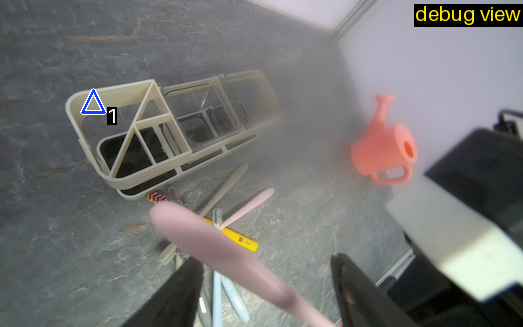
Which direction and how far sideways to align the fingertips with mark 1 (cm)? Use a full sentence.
In the left-right direction, mark 1 is displaced from the claw by 15.3 centimeters to the left.

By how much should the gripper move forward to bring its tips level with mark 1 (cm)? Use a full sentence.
Projected onto the approach axis, the distance from the fingertips to mark 1 comes to 10.7 centimeters.

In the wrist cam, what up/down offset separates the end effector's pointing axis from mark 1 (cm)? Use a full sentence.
Measured in the wrist cam image, mark 1's vertical distance from the end effector's aim line is 5.9 centimeters up.

